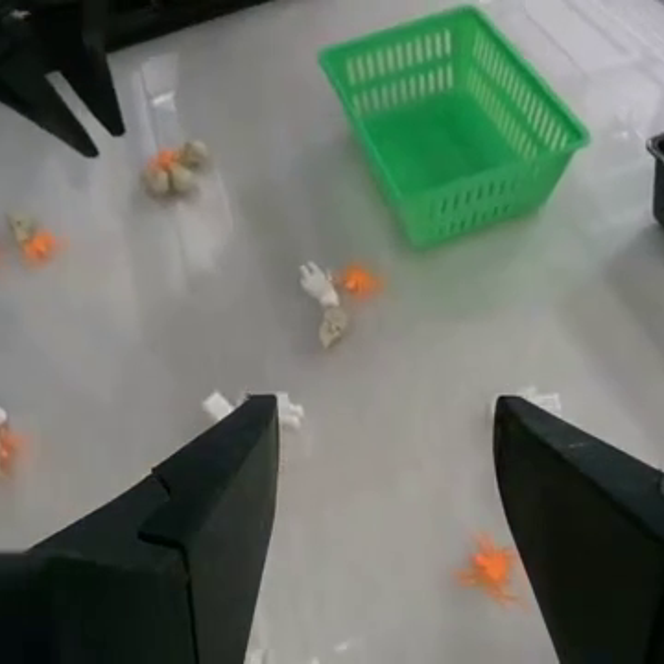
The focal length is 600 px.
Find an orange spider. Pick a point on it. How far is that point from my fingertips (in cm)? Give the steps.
Where the fingertips would meet: at (400, 431), depth ≈ 10.9 cm
Orange spider: at (487, 572), depth ≈ 26.5 cm
Ahead = object depth − fingertip depth = 26.5 − 10.9 = 15.6 cm
Right of the fingertips ≈ 5.4 cm
Down from the fingertips ≈ 8.9 cm
Distance = √(ahead² + right² + down²) = √(15.6² + 5.4² + 8.9²) = 18.8 cm
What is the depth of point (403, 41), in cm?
40.0
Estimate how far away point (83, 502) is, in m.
0.307
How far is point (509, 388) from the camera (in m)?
0.311
